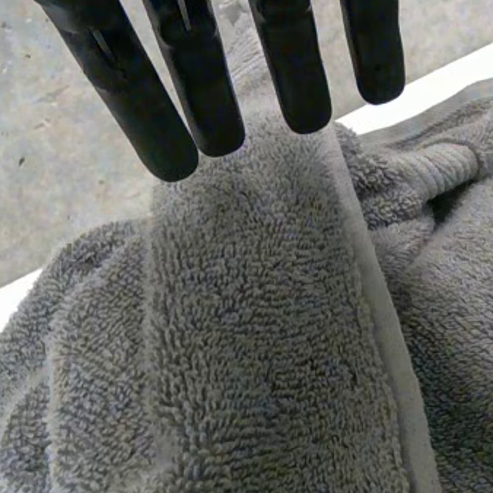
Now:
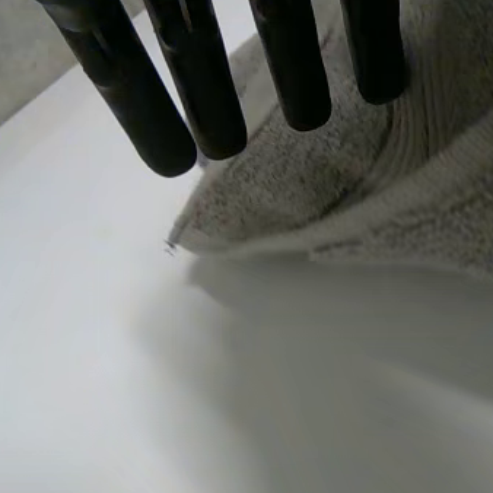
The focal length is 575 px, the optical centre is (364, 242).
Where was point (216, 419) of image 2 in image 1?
out of view
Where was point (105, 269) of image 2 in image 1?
out of view
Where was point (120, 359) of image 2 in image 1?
out of view
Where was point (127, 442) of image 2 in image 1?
out of view
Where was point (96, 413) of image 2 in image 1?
out of view
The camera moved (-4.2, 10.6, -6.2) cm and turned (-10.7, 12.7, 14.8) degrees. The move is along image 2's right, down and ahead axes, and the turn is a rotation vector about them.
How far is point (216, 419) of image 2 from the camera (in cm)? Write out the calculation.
Same point in image 1: out of view, so can't triangulate
Depth ≈ 19.1 cm
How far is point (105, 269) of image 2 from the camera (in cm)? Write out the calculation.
Same point in image 1: out of view, so can't triangulate
Depth ≈ 27.6 cm
